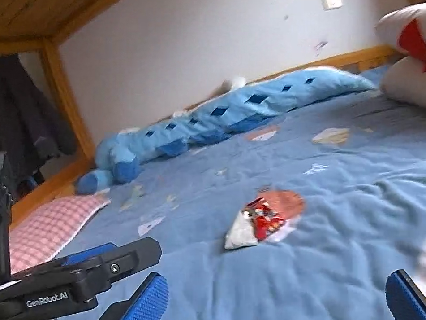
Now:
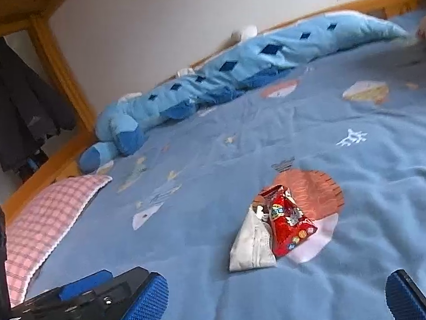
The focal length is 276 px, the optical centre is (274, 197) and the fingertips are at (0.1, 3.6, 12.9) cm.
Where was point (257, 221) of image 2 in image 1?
[244, 220]
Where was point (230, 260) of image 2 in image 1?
[225, 242]
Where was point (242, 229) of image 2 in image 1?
[234, 223]
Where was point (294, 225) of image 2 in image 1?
[270, 220]
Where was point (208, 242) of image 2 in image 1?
[206, 239]
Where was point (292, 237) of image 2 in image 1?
[268, 226]
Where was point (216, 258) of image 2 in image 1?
[213, 247]
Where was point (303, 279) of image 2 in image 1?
[277, 250]
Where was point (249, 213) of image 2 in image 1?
[239, 214]
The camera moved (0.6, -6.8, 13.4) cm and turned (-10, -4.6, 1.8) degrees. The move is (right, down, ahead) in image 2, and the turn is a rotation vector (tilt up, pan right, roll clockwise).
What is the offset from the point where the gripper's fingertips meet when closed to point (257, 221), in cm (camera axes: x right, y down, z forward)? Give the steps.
Same point in image 1: (244, 220)
Lens distortion: small
With the camera's turn undone = (244, 220) rotated by (10, 4.6, -1.8) degrees = (266, 172)
Parallax in y = 172 - 221 = -49 px
Pixels from centre = 172 - 197 = -25 px
Depth = (focal length · move down - pixels from centre · move ahead) / parallax = (276 · (-6.8) - (-25) · 13.4) / (-49) = (-1876.8 - (-335)) / (-49) = -1541.8 / (-49) = 31.5 cm
Right of the camera = (x - centre x) · depth / focal length = (257 - 274) · 31.5 / 276 = -1.9 cm
Down from the camera = (y - centre y) · depth / focal length = (221 - 197) · 31.5 / 276 = 2.7 cm
Offset = (right, down, depth) - fingertips = (-1.9, 2.7, 31.5) - (0.1, 3.6, 12.9) = (-2.0, -0.9, 18.6) cm
Would closing now pinch that exact spot? no
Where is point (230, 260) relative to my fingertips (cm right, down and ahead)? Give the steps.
Same point in image 1: (225, 242)
Lens distortion: small
With the camera's turn undone = (225, 242) rotated by (10, 4.6, -1.8) degrees = (249, 194)
Parallax in y = 194 - 260 = -66 px
Pixels from centre = 194 - 197 = -3 px
Depth = (focal length · move down - pixels from centre · move ahead) / parallax = (276 · (-6.8) - (-3) · 13.4) / (-66) = (-1876.8 - (-40.2)) / (-66) = -1836.6 / (-66) = 27.8 cm
Right of the camera ≈ -4.6 cm
Down from the camera ≈ 6.6 cm
Offset = (right, down, depth) - fingertips = (-4.6, 6.6, 27.8) - (0.1, 3.6, 12.9) = (-4.7, 3.0, 14.9) cm
Would closing now pinch that exact spot? no
